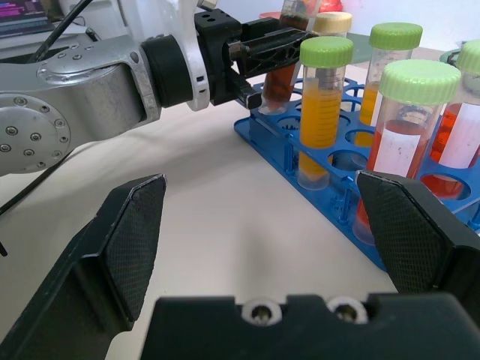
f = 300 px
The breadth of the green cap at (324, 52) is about 3 cm.
